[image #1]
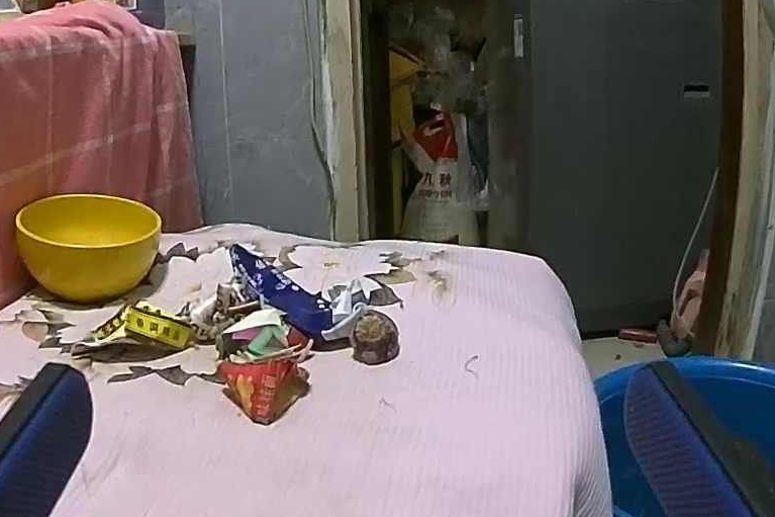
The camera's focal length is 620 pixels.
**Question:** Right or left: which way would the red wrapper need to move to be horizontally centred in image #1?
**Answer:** right

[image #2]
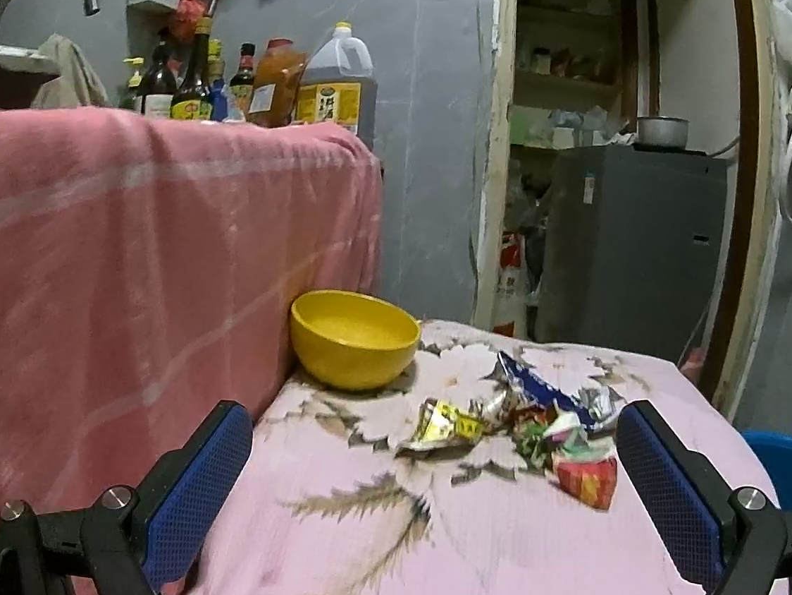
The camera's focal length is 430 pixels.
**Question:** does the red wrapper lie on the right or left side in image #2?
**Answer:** right

